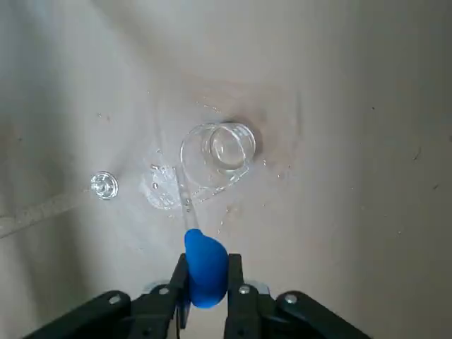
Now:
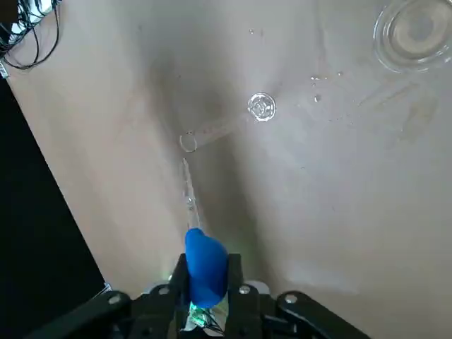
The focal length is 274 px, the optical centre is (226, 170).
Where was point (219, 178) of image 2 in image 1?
[56, 252]
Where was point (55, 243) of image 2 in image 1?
out of view
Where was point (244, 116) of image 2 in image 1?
[86, 193]
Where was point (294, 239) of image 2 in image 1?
hidden
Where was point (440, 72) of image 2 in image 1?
[245, 182]
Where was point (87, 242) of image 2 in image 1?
out of view
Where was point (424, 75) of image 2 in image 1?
[235, 182]
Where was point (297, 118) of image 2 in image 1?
[137, 201]
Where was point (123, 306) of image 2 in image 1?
on the gripper
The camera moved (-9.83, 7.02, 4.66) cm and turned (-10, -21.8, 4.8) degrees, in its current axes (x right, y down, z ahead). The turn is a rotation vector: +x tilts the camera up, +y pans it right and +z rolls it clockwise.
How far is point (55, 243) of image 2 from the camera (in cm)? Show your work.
Same point in image 1: out of view, so can't triangulate
Depth ≈ 126.8 cm
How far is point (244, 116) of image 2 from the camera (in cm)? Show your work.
Same point in image 1: (86, 193)
Lens distortion: small
Corrected for the turn = (86, 193) rotated by (10, 21.8, -4.8) degrees = (201, 151)
Disparity in x = 201 - 244 = -43 px
Pixels from centre = 201 - 226 = -25 px
Depth = (focal length × move right - pixels from centre × move ahead) / disparity = (274 × (-9.83) - (-25) × 4.66) / (-43) = (-2693.42 - (-116.5)) / (-43) = -2576.92 / (-43) = 59.9 cm
